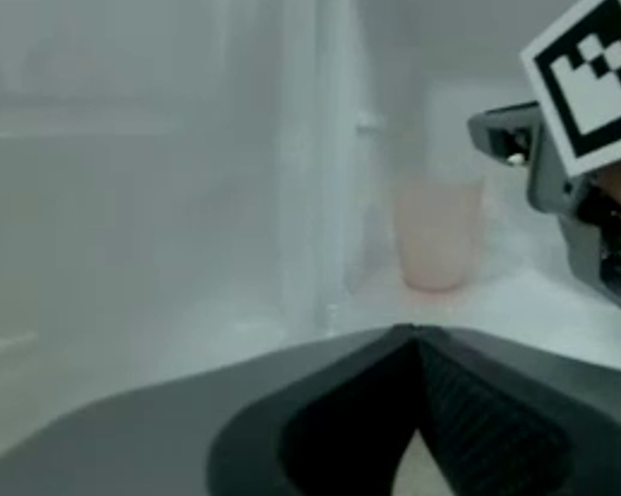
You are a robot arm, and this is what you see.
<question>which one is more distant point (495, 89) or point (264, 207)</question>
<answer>point (495, 89)</answer>
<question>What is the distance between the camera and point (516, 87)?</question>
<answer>0.331 m</answer>
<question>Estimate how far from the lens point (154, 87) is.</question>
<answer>0.195 m</answer>
